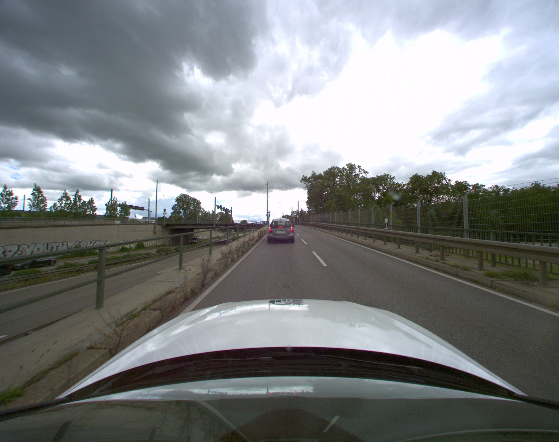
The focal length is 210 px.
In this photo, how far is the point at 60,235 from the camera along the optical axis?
3231cm

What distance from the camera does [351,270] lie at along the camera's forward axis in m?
6.35

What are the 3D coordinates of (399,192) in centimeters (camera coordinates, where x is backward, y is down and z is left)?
(-6316, -811, -3507)

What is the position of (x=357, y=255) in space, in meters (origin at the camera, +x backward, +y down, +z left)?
(-8.75, 1.48, -3.11)

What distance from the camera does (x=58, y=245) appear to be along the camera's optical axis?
31962 mm

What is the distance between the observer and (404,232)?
8.94 meters

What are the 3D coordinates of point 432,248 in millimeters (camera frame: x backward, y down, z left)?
(-8345, 1130, -5953)

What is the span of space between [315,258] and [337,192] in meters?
33.4

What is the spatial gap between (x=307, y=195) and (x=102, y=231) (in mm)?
42765

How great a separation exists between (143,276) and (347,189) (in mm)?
37740

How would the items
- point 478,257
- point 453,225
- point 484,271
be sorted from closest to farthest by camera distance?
1. point 484,271
2. point 478,257
3. point 453,225

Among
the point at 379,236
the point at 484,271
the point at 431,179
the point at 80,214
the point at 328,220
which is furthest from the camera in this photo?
the point at 431,179

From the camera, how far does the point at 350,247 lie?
1129 centimetres

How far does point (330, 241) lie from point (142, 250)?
49.8m

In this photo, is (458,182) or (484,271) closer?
(484,271)

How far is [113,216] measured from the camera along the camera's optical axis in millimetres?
55706

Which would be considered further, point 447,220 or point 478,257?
point 447,220

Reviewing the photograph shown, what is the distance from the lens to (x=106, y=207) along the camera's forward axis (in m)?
55.3

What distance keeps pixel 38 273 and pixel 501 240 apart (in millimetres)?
28012

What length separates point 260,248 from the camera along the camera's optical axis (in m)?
11.4

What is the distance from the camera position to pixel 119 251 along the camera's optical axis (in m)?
44.0

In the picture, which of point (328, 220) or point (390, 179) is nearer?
point (328, 220)

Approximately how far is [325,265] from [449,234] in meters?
4.81
